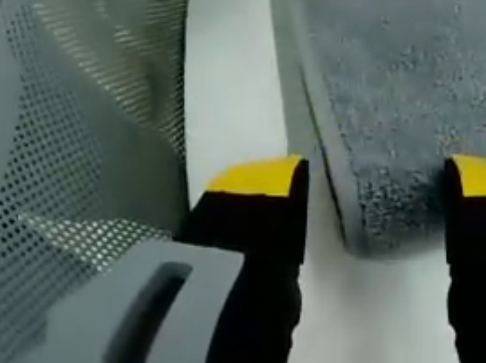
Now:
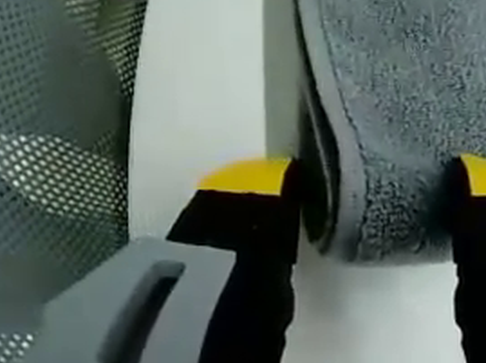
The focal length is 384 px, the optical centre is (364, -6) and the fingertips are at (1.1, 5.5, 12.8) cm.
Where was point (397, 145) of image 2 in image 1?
[400, 151]
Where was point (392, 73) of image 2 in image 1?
[391, 96]
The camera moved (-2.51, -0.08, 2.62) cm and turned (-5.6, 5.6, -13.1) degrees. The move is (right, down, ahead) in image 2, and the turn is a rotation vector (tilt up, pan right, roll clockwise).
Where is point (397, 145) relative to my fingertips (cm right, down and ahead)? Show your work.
Match in image 1: (400, 151)
Lens distortion: significant, but it mostly cancels in the depth
Without the rotation = (400, 151) rotated by (5.6, -5.6, 13.1) degrees = (331, 109)
Parallax in x = 331 - 397 = -66 px
Pixels from centre = 331 - 364 = -33 px
Depth = (focal length * move right - pixels from centre * move ahead) / parallax = (384 * (-2.51) - (-33) * 2.62) / (-66) = (-963.84 - (-86.46)) / (-66) = -877.38 / (-66) = 13.3 cm
Right of the camera ~ 1.2 cm
Down from the camera ~ 5.5 cm
Offset = (right, down, depth) - fingertips = (1.2, 5.5, 13.3) - (1.1, 5.5, 12.8) = (0.1, 0.0, 0.5) cm
Between the fingers? maybe
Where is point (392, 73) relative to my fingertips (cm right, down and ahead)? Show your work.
Match in image 1: (391, 96)
Lens distortion: small
Without the rotation = (391, 96) rotated by (5.6, -5.6, 13.1) degrees = (334, 56)
Parallax in x = 334 - 392 = -58 px
Pixels from centre = 334 - 364 = -30 px
Depth = (focal length * move right - pixels from centre * move ahead) / parallax = (384 * (-2.51) - (-30) * 2.62) / (-58) = (-963.84 - (-78.6)) / (-58) = -885.24 / (-58) = 15.3 cm
Right of the camera = (x - centre x) * depth / focal length = (392 - 364) * 15.3 / 384 = 1.1 cm
Down from the camera = (y - centre y) * depth / focal length = (73 - (-6)) * 15.3 / 384 = 3.1 cm
Offset = (right, down, depth) - fingertips = (1.1, 3.1, 15.3) - (1.1, 5.5, 12.8) = (0.0, -2.4, 2.5) cm
Between the fingers? no
